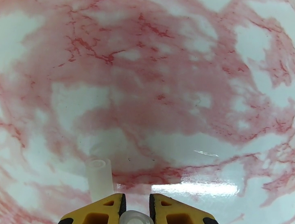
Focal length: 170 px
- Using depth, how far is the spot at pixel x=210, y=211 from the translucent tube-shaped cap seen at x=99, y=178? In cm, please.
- 8.6 cm
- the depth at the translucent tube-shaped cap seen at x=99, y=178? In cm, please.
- About 10.1 cm.
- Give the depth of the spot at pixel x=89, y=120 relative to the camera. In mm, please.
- 93 mm from the camera.
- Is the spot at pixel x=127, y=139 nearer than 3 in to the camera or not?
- No.
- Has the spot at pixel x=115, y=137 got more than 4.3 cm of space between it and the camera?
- Yes.
